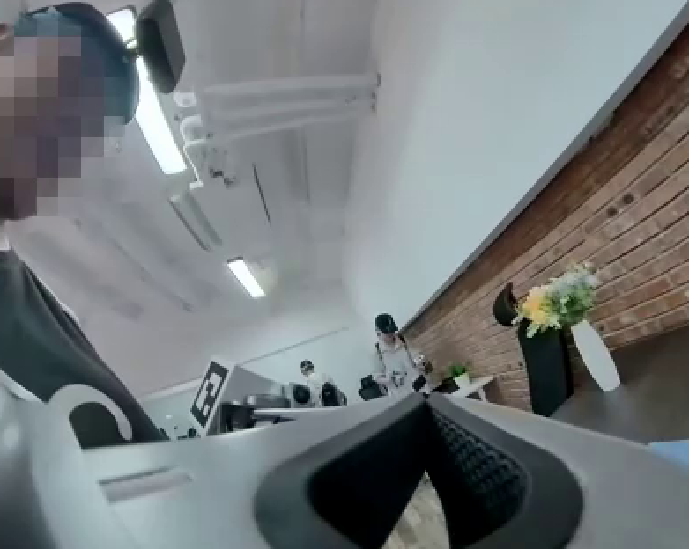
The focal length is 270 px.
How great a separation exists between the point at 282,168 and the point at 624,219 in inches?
96.51

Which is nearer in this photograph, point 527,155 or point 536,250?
point 527,155

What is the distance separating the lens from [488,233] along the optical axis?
0.993 m

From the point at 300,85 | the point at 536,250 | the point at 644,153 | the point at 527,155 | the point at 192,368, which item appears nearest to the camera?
the point at 644,153

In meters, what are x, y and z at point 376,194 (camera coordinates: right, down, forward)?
(0.235, -0.641, 2.084)

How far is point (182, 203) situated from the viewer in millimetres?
1993

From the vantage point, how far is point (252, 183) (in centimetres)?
219.8

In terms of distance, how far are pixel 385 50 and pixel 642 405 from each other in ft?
6.533

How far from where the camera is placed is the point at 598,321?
67.6 cm

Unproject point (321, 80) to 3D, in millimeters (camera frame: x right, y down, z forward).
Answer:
(-204, -1186, 1472)

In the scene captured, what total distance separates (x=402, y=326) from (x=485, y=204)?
1.789 metres

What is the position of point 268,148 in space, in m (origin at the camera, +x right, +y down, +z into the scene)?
(-0.660, -1.017, 2.145)

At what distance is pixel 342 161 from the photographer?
95.51 inches

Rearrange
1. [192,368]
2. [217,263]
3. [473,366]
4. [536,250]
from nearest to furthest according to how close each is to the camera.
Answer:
[536,250], [473,366], [217,263], [192,368]

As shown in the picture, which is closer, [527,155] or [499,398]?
[527,155]

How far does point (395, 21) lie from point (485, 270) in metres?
1.498

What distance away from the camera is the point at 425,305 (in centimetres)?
189.4

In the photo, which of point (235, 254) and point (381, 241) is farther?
point (235, 254)

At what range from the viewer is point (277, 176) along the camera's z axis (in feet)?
8.024

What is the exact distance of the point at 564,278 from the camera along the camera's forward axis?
1.674 ft

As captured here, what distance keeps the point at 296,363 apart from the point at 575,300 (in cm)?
435.7

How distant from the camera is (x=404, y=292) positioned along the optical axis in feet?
7.100

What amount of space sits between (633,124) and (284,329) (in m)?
4.708
